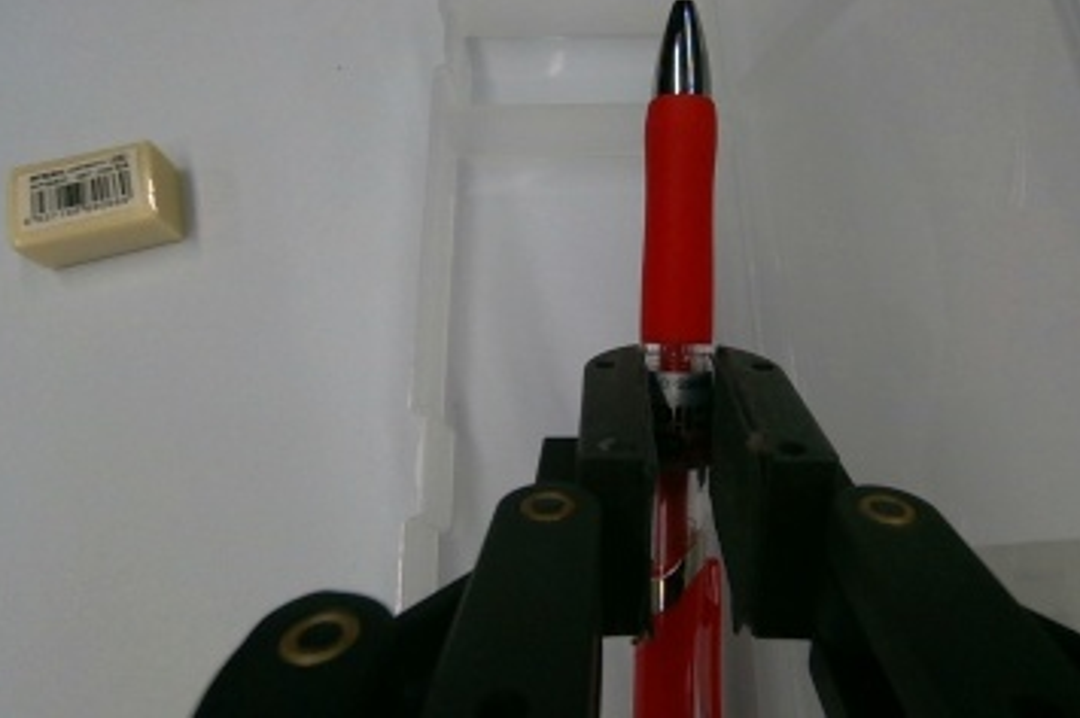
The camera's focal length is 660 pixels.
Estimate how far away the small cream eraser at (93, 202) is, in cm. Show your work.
True size ≈ 2.4 cm
Endpoints: (84, 156), (104, 258)
Size in the image = √((104 − 84)² + (258 − 156)²) = 104 px
Distance from the camera = focal length × true size ÷ size in the image = 660 × 2.4 ÷ 104 = 15.2 cm
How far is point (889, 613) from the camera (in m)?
0.055
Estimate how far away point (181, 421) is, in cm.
15.2
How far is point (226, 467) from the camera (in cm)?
14.9
